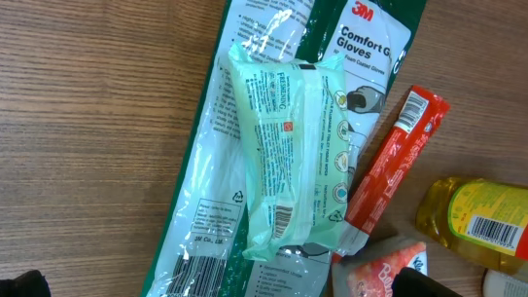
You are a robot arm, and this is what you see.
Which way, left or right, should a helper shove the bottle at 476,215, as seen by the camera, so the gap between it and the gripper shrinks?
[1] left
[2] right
[1] left
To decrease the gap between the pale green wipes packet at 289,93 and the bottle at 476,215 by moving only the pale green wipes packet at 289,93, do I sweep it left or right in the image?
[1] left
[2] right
[2] right
